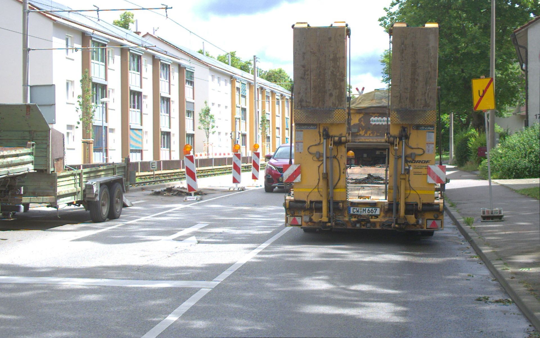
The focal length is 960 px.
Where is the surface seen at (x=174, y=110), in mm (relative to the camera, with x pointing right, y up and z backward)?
(-7225, 4208, -74474)

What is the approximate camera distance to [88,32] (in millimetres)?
58557

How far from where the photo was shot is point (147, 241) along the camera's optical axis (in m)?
15.6

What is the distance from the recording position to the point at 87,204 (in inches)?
761

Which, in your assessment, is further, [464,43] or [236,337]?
[464,43]

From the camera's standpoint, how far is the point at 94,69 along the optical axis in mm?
58719

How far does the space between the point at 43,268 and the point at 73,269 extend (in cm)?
42

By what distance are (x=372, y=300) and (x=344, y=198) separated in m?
5.10

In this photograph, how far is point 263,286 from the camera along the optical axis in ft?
35.6

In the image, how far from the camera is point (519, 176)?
38032 millimetres

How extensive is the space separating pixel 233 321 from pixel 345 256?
5327 millimetres

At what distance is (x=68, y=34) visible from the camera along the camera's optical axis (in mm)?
55543

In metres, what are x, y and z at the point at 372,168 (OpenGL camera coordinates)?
(2.49, -0.08, -22.95)

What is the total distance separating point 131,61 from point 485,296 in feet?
188

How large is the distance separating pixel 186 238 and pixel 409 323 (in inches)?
317

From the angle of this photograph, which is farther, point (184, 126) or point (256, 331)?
point (184, 126)

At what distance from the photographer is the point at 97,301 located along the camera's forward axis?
9.64 m

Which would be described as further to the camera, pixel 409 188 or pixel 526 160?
pixel 526 160

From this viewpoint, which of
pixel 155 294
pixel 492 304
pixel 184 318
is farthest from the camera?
pixel 155 294

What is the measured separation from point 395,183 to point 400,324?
32.0 feet

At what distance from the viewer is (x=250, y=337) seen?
26.1 feet

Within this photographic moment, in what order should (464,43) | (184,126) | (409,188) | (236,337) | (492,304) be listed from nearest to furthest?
(236,337) < (492,304) < (409,188) < (464,43) < (184,126)

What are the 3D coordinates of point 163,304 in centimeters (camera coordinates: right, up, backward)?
(-104, -137, -959)
